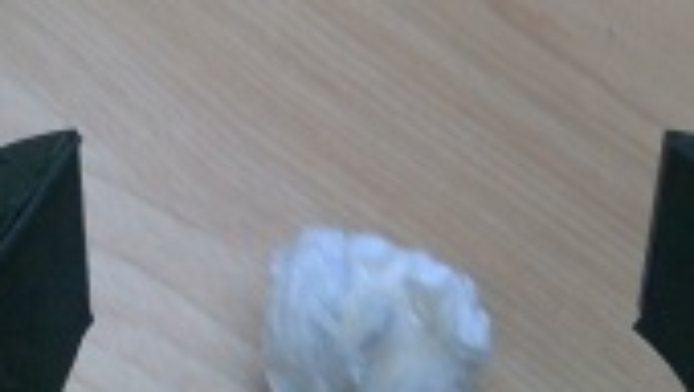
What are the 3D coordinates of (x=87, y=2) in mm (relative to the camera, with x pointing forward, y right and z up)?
(208, -63, 47)

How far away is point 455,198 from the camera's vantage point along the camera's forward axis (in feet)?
0.629

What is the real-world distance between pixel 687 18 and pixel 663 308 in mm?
138

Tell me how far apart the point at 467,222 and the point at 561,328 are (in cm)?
2.8

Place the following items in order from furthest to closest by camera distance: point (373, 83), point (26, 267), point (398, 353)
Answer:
point (373, 83) > point (398, 353) > point (26, 267)

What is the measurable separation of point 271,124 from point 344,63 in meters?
0.024

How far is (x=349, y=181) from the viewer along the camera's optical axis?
0.627 ft

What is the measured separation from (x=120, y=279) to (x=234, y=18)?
2.75 inches

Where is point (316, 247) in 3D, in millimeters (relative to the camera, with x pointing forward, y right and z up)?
(155, -6, -9)

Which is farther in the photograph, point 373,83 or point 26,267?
point 373,83

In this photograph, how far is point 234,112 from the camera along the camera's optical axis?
197 millimetres

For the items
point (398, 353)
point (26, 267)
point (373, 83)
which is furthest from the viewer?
point (373, 83)

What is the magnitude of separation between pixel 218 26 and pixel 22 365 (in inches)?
5.47

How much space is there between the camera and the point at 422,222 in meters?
0.188

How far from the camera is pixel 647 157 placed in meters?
0.201

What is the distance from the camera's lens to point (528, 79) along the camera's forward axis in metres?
0.208

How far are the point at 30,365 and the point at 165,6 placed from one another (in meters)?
0.141

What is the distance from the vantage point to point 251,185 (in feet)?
0.618

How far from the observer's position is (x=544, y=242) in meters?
0.189

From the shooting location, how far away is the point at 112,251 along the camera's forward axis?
0.586 ft

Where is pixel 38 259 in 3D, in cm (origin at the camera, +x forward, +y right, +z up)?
(8.4, -3.0, -0.6)

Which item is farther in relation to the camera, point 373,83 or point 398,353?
point 373,83
